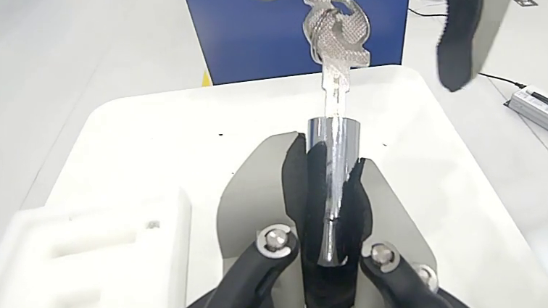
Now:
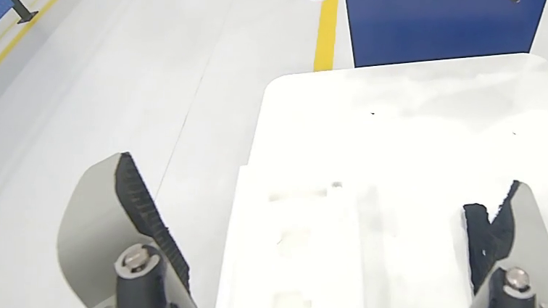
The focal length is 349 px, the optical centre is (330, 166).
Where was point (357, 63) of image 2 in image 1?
[212, 83]
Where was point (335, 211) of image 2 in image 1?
[142, 262]
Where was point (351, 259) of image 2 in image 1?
out of view
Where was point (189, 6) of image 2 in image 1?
[59, 49]
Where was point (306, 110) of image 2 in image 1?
[136, 136]
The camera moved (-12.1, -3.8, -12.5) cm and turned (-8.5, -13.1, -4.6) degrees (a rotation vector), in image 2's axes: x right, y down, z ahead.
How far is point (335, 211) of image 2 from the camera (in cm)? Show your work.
In image 1: (142, 262)
Lens distortion: small
Corrected for the turn = (142, 262) rotated by (8.5, 13.1, 4.6) degrees = (234, 192)
Disparity in x = 234 - 335 = -101 px
Pixels from centre = 234 - 330 = -96 px
Depth = (focal length × move right - pixels from centre × move ahead) / disparity = (349 × (-12.1) - (-96) × (-12.5)) / (-101) = (-4222.9 - 1200) / (-101) = -5422.9 / (-101) = 53.7 cm
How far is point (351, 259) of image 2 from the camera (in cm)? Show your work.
In image 1: out of view, so can't triangulate
Depth ≈ 47.4 cm
